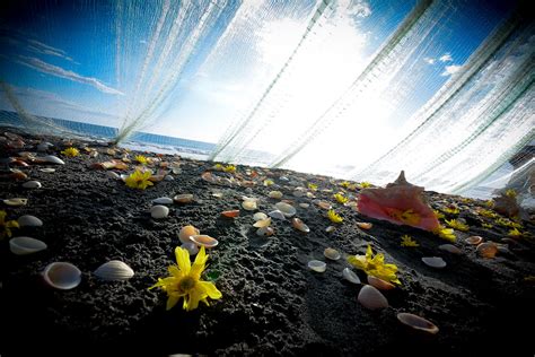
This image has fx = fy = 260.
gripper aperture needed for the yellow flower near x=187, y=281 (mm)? Approximately 60 millimetres
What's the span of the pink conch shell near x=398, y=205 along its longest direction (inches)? Approximately 7 inches
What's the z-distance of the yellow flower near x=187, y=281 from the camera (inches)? Approximately 10 inches
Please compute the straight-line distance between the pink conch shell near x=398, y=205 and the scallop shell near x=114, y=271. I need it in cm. Approximately 59 centimetres
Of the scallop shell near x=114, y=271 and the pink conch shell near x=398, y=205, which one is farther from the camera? The pink conch shell
